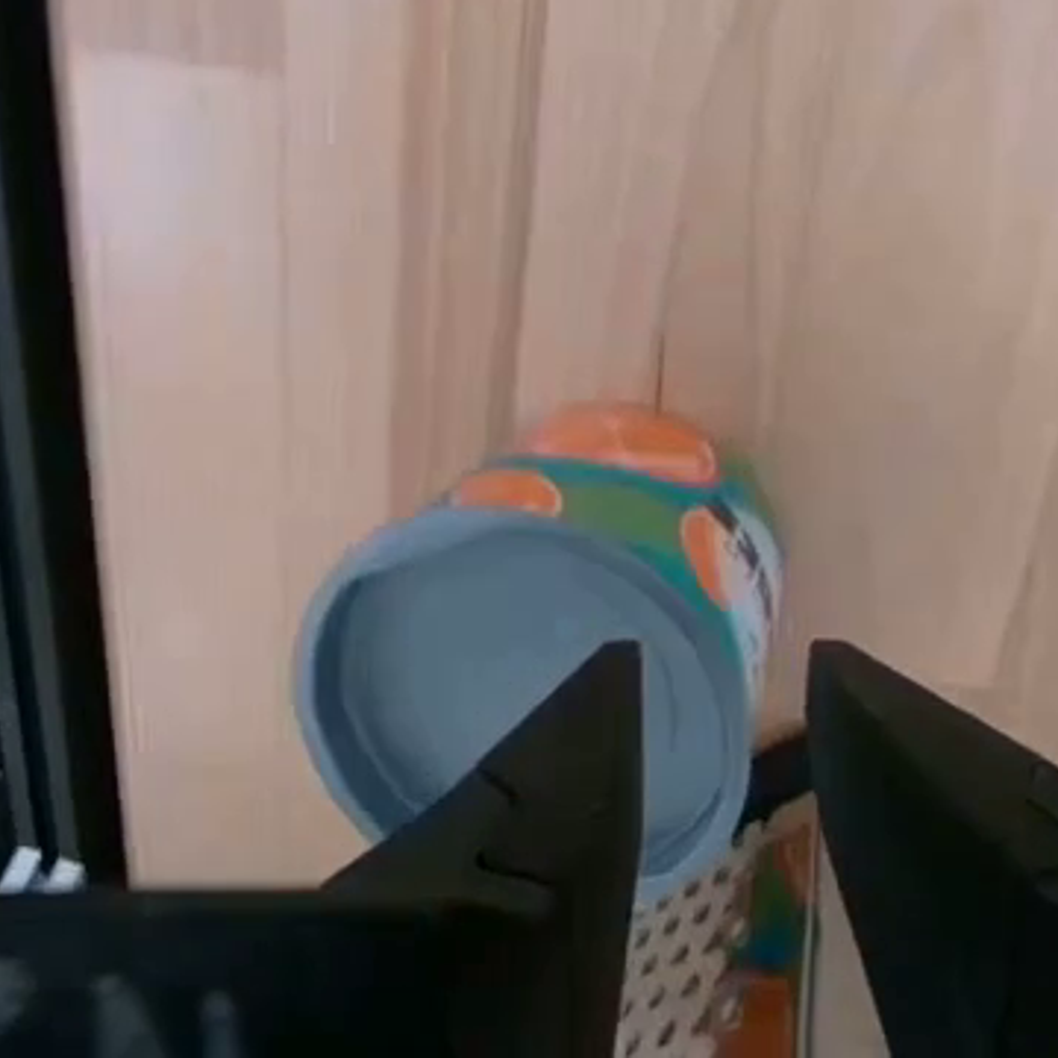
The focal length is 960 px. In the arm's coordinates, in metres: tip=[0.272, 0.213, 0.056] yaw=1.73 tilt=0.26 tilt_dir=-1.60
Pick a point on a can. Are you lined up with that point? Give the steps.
Can: at (601, 542)
Spot straight below the gripper: (762, 638)
Gap right in the picture ≈ -0.019 m
Gap up in the picture ≈ 0.013 m
Picture right, in the arm's axes = (cos(yaw), sin(yaw)) = (cos(1.73), sin(1.73)) = (-0.159, 0.987)
Picture up, in the arm's axes = (-sin(yaw), cos(yaw)) = (-0.987, -0.159)
Move = gap right * picture right + gap up * picture up = -0.019 * (-0.159, 0.987) + 0.013 * (-0.987, -0.159) = (-0.010, -0.021) m
Target = tip + move = (0.272, 0.213) + (-0.010, -0.021) = (0.262, 0.192) m
Length of the move = sqrt((-0.010)^2 + (-0.021)^2) = 0.023 m
Lined up (within 0.02 m)? 0.023 >= 0.02, so no
